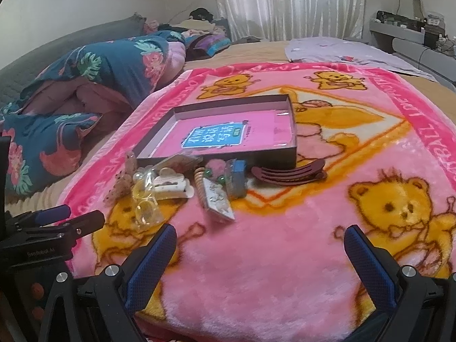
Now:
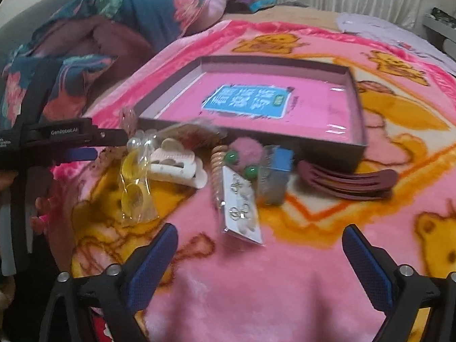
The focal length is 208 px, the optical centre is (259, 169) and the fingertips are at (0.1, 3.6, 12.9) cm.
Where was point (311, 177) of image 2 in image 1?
[261, 175]
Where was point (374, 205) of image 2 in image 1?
[312, 185]
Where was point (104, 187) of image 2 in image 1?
[118, 211]
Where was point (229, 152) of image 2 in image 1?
[205, 170]
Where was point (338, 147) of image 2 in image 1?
[278, 152]
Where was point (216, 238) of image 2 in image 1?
[205, 223]
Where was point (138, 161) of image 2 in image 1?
[145, 185]
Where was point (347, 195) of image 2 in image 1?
[290, 182]
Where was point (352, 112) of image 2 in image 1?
[292, 128]
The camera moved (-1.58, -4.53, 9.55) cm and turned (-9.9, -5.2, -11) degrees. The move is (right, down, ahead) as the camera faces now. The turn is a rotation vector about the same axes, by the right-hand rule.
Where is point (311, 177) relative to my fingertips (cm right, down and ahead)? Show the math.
Match in image 1: (261, 175)
Lens distortion: small
Without the rotation = (261, 175) rotated by (9.9, 5.2, 11) degrees = (282, 141)
Disparity in y = 141 − 177 = -36 px
Pixels from centre = 141 − 169 = -28 px
Depth = (focal length × move down − pixels from centre × move ahead) ÷ disparity = (208 × (-4.53) − (-28) × 9.55) ÷ (-36) = (-942.24 − (-267.4)) ÷ (-36) = -674.84 ÷ (-36) = 18.7 cm
Right of the camera = (x − centre x) × depth ÷ focal length = (311 − 259) × 18.7 ÷ 208 = 4.7 cm
Down from the camera = (y − centre y) × depth ÷ focal length = (177 − 169) × 18.7 ÷ 208 = 0.7 cm
From the fingertips = (right, down, depth) − fingertips = (4.7, 0.7, 18.7) − (0.1, 3.6, 12.9) = (4.6, -2.9, 5.8) cm
Would closing now pinch that exact spot? no
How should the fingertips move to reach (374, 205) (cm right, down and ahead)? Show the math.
Match in image 1: (312, 185)
Lens distortion: too large to triangulate
Depth ≈ 18.0 cm
Right of the camera ≈ 11.3 cm
Down from the camera ≈ 3.6 cm
From the fingertips = (right, down, depth) − fingertips = (11.3, 3.6, 18.0) − (0.1, 3.6, 12.9) = (11.2, 0.0, 5.1) cm
Would closing now pinch that exact spot? no
